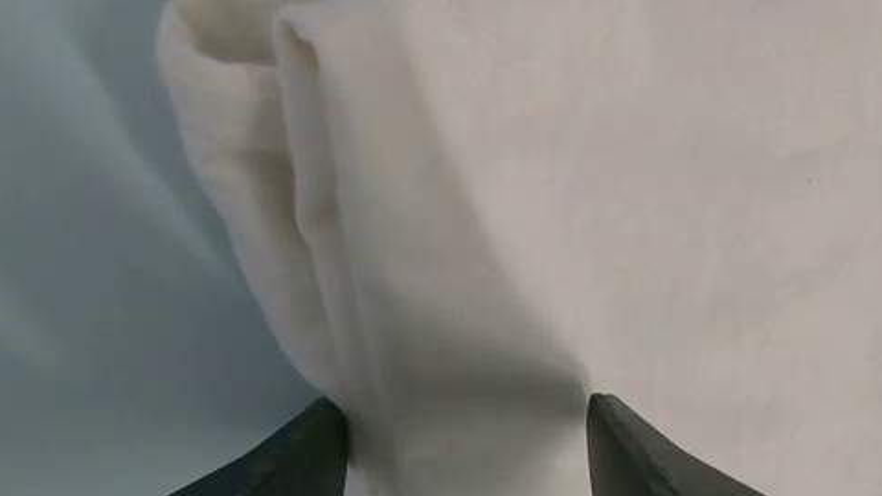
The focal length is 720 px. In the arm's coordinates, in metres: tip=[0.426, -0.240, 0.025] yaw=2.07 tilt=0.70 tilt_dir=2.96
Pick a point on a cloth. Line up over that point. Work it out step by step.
Cloth: pixel (701, 166)
Spot straight below the gripper: (464, 412)
Offset right in the picture ≈ 0.050 m
Offset up in the picture ≈ 0.048 m
Picture right, in the arm's axes = (cos(yaw), sin(yaw)) = (cos(2.07), sin(2.07)) = (-0.479, 0.878)
Picture up, in the arm's axes = (-sin(yaw), cos(yaw)) = (-0.878, -0.479)
Move = offset right × picture right + offset up × picture up = 0.050 × (-0.479, 0.878) + 0.048 × (-0.878, -0.479) = (-0.066, 0.021) m
Goal = tip + move = (0.426, -0.240) + (-0.066, 0.021) = (0.360, -0.219) m
Length of the move = √((-0.066)² + 0.021²) = 0.069 m
Lined up already (within 0.02 m)? 0.069 ≥ 0.02, so no
